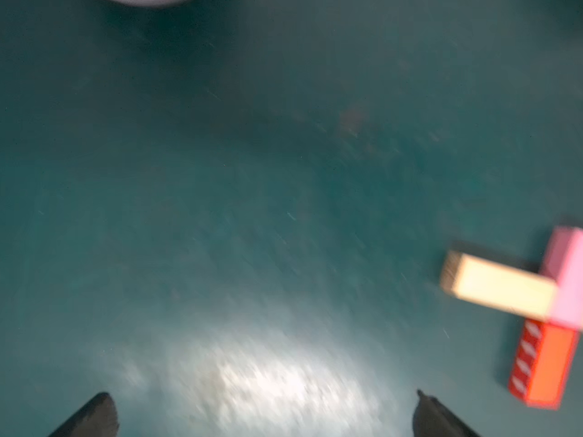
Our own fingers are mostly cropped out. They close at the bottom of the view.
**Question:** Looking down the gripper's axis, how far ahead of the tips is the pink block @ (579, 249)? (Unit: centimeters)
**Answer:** About 11.9 cm.

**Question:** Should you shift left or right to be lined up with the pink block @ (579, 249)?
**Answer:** Right, no doubt.

